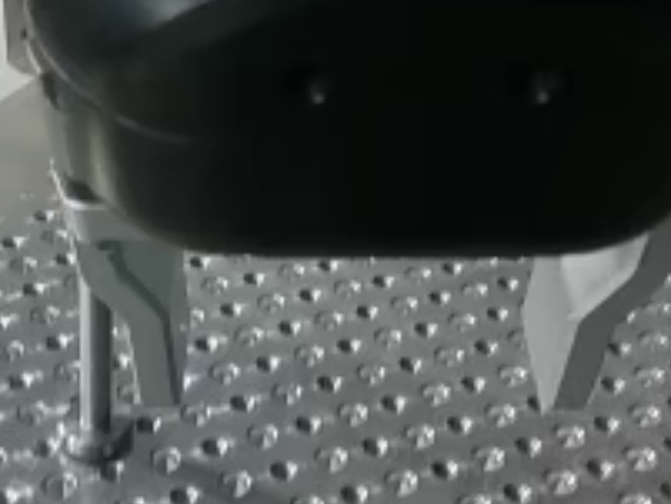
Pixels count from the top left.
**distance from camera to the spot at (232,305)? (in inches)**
12.9

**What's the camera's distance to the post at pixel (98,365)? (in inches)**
10.0

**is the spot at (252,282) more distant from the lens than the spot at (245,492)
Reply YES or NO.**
YES.

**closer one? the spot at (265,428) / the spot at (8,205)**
spot at (265,428)

